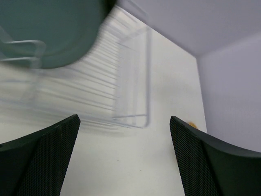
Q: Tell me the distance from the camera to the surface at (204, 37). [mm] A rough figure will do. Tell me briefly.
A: Depth: 730 millimeters.
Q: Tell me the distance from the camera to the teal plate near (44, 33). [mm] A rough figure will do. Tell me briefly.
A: Depth: 253 millimeters.
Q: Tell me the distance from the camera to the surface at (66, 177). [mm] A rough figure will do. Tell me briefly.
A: Depth: 311 millimeters.
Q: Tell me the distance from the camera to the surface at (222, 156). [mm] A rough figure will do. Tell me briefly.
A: Depth: 64 millimeters.
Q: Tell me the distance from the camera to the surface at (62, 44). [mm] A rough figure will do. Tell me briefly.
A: Depth: 271 millimeters.
